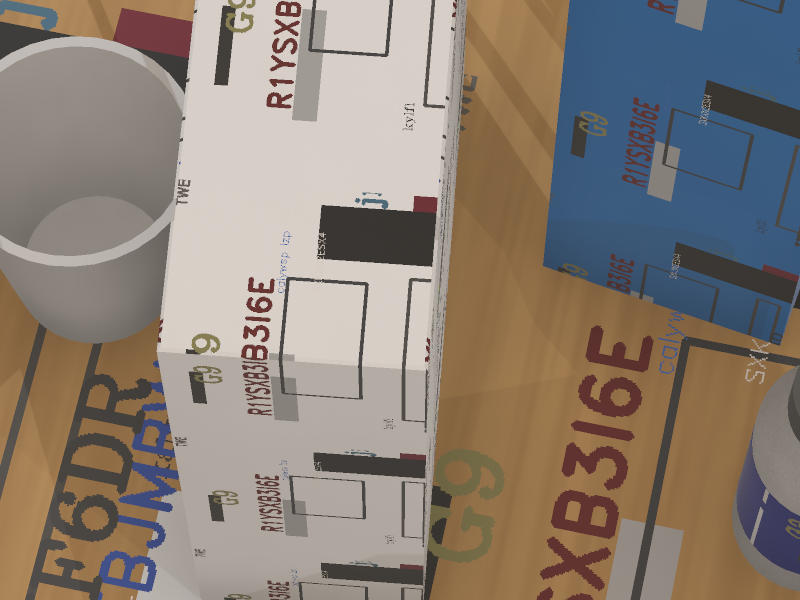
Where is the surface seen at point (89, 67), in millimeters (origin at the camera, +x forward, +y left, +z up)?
(943, 85, 63)

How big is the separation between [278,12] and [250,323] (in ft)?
0.259

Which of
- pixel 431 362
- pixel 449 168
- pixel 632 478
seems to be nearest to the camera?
pixel 431 362

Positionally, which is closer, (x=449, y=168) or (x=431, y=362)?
(x=431, y=362)

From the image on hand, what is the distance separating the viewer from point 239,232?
2.606 ft

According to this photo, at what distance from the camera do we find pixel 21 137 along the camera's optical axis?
0.961 metres

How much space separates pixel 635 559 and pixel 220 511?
5.41 inches

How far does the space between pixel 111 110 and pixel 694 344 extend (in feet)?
0.587

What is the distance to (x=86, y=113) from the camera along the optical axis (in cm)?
96.4

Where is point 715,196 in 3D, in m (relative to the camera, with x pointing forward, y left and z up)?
(0.913, -0.083, 0.027)

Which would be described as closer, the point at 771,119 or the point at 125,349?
the point at 771,119

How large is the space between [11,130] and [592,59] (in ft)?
0.588

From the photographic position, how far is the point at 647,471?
0.975 metres

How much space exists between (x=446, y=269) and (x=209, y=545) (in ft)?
0.338

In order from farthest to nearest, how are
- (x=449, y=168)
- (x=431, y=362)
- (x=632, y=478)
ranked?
(x=632, y=478) > (x=449, y=168) > (x=431, y=362)

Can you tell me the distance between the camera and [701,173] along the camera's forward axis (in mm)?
904

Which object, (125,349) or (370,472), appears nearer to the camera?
(370,472)

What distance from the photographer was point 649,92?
2.860ft

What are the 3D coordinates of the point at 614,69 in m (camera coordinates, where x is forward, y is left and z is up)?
(0.867, -0.054, 0.058)

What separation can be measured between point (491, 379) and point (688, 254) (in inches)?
2.81

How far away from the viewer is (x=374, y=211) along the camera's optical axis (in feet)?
2.613

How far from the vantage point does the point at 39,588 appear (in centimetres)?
96.2

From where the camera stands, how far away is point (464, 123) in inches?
39.97
